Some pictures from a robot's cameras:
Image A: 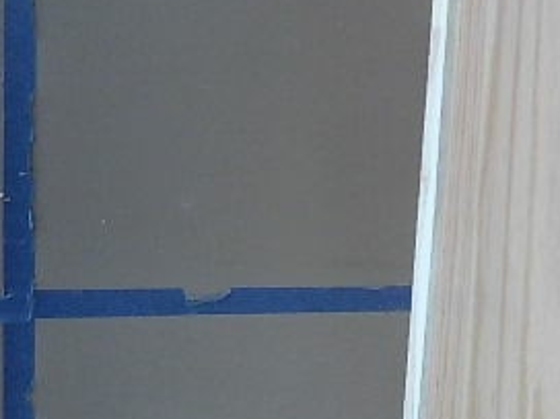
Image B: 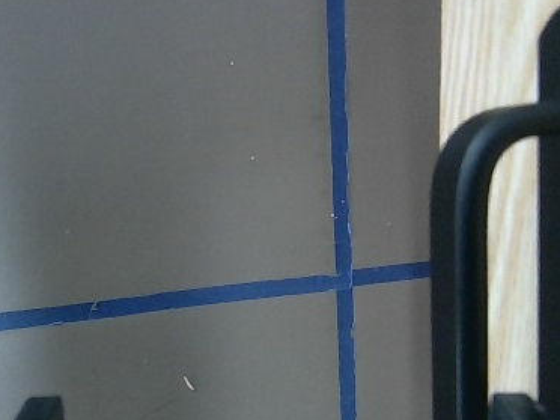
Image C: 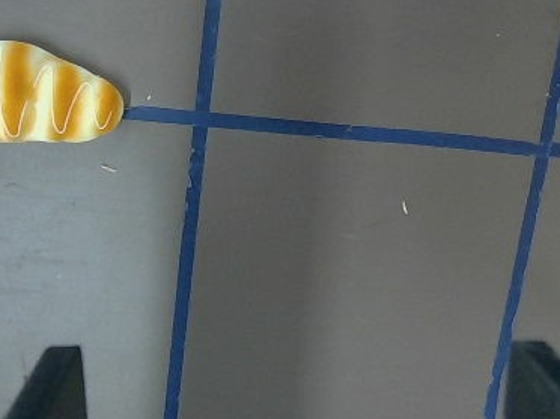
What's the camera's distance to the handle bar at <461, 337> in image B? The handle bar at <461, 337> in image B sits about 14.2 centimetres away.
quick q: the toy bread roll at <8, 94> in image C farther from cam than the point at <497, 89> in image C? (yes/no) no
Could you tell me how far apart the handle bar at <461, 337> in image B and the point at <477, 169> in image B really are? 3.3 centimetres or so.
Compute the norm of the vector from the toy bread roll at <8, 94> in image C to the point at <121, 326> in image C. 17.7 centimetres or so.
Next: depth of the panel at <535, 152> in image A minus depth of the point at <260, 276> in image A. -8.6 centimetres, approximately.
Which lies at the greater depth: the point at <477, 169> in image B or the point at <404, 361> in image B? The point at <404, 361> in image B sits farther back.
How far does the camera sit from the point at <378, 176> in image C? The point at <378, 176> in image C sits about 48.4 centimetres away.
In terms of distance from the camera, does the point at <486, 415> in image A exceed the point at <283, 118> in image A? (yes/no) no
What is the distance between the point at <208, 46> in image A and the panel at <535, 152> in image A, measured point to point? My estimate is 12.6 centimetres.
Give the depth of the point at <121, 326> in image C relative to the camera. It's about 48.4 centimetres away.
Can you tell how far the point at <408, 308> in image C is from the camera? About 51.1 centimetres.
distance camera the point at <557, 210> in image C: Somewhere near 50.8 centimetres.
